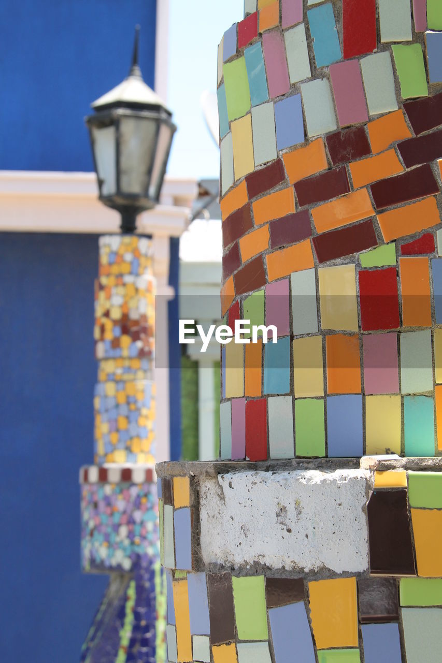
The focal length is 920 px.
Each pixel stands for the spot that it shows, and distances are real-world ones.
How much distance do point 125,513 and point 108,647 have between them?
0.48 metres

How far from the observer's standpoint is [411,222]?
4.25 feet

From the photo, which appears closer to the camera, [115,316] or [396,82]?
[396,82]

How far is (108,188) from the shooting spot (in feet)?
12.0

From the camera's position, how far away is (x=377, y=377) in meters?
1.30

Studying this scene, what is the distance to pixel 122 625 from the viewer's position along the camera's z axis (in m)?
3.34

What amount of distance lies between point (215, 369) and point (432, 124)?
7.12m

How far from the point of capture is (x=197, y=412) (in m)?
8.20

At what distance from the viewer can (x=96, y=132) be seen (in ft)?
12.2

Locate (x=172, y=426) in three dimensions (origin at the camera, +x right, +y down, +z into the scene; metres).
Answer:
(-0.31, 0.62, 5.97)

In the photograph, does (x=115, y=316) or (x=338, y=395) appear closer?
(x=338, y=395)

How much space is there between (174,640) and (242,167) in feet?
2.50

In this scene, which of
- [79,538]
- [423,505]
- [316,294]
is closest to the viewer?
[423,505]

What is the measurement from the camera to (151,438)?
358 centimetres

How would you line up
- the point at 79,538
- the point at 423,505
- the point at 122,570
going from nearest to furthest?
the point at 423,505, the point at 122,570, the point at 79,538

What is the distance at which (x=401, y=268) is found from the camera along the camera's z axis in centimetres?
130

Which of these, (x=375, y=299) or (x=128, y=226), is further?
(x=128, y=226)

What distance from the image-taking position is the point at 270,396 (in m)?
1.40

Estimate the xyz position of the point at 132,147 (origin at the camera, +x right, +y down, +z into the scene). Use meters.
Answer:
(-0.35, -0.73, 3.64)

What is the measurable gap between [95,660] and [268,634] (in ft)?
7.38

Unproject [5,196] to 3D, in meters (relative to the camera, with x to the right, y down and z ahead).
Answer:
(-1.31, -0.82, 5.57)

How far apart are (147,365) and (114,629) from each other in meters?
0.99

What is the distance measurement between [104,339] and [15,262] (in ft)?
7.80
